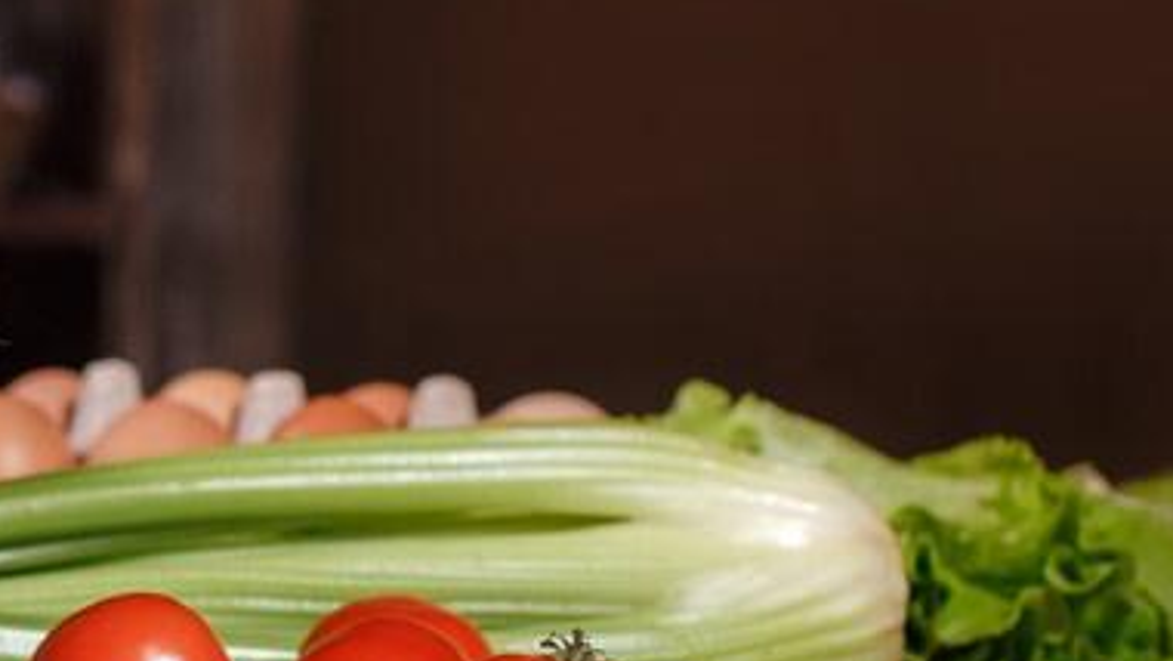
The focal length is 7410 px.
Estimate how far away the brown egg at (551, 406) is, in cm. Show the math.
Edge pixels: (482, 417), (605, 412)
Physical span ≈ 3.5 cm
Apparent span = √((605 − 482)² + (417 − 412)²) = 123 px
Depth = focal length × physical span / apparent span = 7410 × 3.5 / 123 = 210.9 cm
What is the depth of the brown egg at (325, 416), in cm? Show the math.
Edge pixels: (270, 433), (396, 422)
Physical span ≈ 3.5 cm
Apparent span = √((396 − 270)² + (433 − 422)²) = 126 px
Depth = focal length × physical span / apparent span = 7410 × 3.5 / 126 = 205.8 cm
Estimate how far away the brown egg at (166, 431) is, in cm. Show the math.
Edge pixels: (85, 453), (230, 435)
Physical span ≈ 4.1 cm
Apparent span = √((230 − 85)² + (453 − 435)²) = 146 px
Depth = focal length × physical span / apparent span = 7410 × 4.1 / 146 = 208.1 cm
